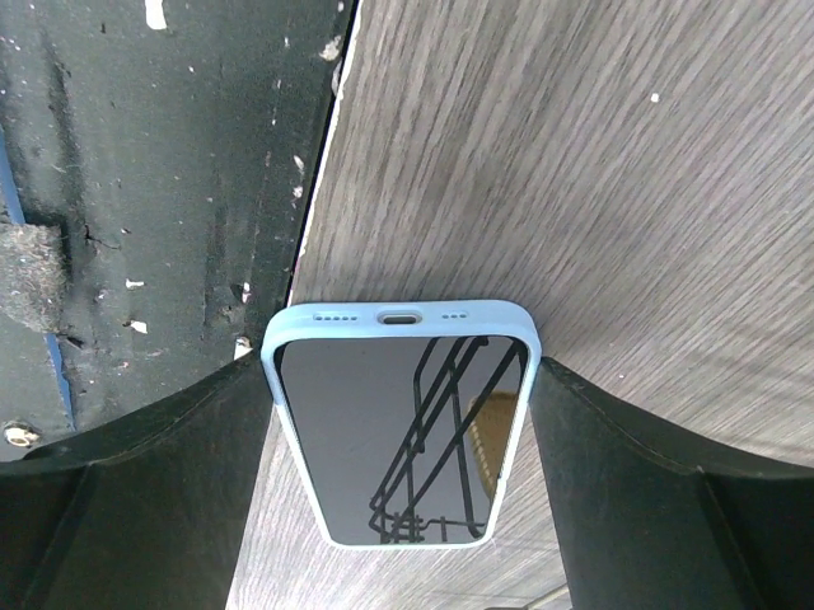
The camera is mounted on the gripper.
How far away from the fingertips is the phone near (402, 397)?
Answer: About 1.1 cm straight-line.
